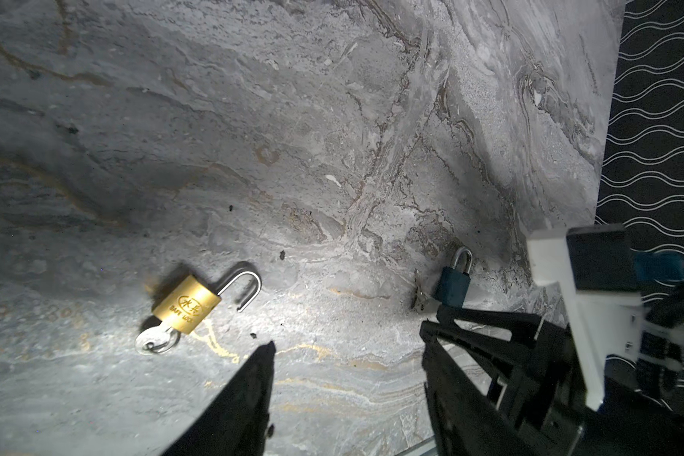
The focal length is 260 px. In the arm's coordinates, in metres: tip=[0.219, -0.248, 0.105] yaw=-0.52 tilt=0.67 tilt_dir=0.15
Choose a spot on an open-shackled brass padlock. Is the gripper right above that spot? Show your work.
Open-shackled brass padlock: at (190, 301)
Going straight down, the gripper lands at: (272, 285)
Gap right in the picture: about -0.048 m
Gap up in the picture: about 0.002 m
Picture right, in the arm's axes = (cos(yaw), sin(yaw)) = (cos(-0.52), sin(-0.52)) = (0.868, -0.497)
Picture up, in the arm's axes = (-sin(yaw), cos(yaw)) = (0.497, 0.868)
Move = gap right * picture right + gap up * picture up = -0.048 * (0.868, -0.497) + 0.002 * (0.497, 0.868) = (-0.041, 0.026) m
New position = tip + move = (0.219, -0.248) + (-0.041, 0.026) = (0.178, -0.222) m
Length of the move = sqrt((-0.041)^2 + 0.026^2) = 0.049 m
Lined up (within 0.02 m)? 0.049 >= 0.02, so no
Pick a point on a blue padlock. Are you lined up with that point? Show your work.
Blue padlock: at (451, 290)
Going straight down, the gripper lands at: (272, 285)
Gap right in the picture: about 0.176 m
Gap up in the picture: about -0.033 m
Picture right, in the arm's axes = (cos(yaw), sin(yaw)) = (cos(-0.52), sin(-0.52)) = (0.868, -0.497)
Picture up, in the arm's axes = (-sin(yaw), cos(yaw)) = (0.497, 0.868)
Move = gap right * picture right + gap up * picture up = 0.176 * (0.868, -0.497) + (-0.033) * (0.497, 0.868) = (0.136, -0.116) m
New position = tip + move = (0.219, -0.248) + (0.136, -0.116) = (0.355, -0.364) m
Length of the move = sqrt(0.136^2 + (-0.116)^2) = 0.179 m
Lined up (within 0.02 m)? 0.179 >= 0.02, so no
